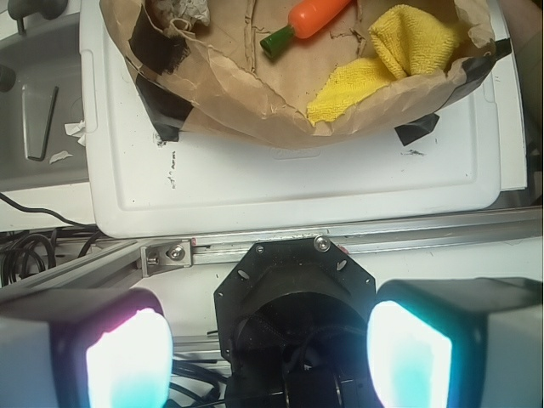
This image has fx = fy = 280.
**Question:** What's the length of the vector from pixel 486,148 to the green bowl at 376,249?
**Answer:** Can't see any green bowl.

